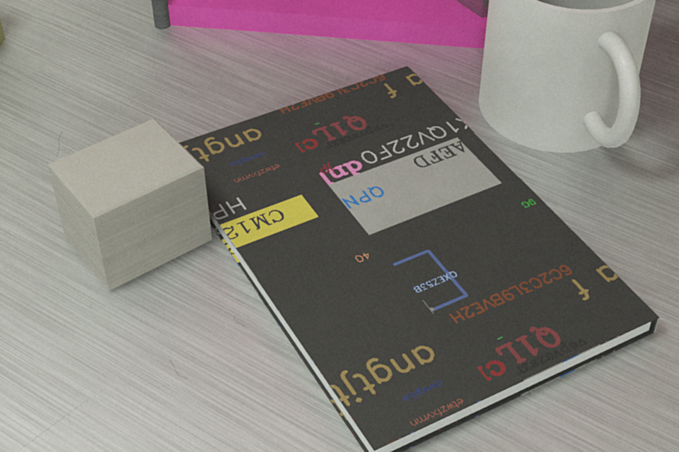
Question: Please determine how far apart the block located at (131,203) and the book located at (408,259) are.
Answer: ~133 mm.

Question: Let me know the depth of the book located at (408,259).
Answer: ~544 mm.

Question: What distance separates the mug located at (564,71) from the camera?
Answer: ~581 mm.

